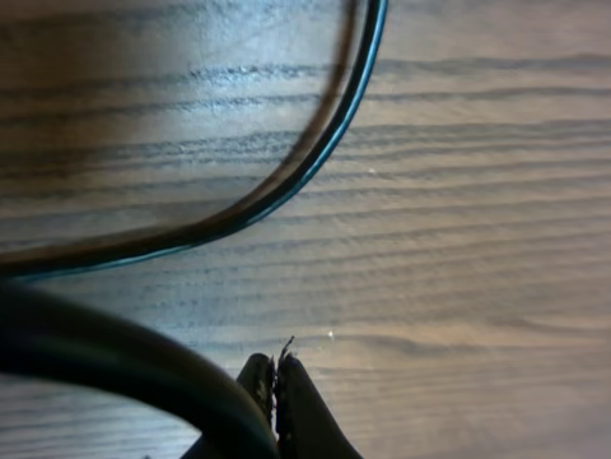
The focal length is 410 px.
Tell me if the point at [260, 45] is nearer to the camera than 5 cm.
no

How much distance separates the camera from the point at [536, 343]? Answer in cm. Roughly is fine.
roughly 19 cm

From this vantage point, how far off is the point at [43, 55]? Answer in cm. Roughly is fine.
roughly 9 cm

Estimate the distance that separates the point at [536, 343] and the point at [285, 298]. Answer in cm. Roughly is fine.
roughly 13 cm

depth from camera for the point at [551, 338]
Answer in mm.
roughly 193 mm

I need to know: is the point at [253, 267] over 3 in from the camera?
yes

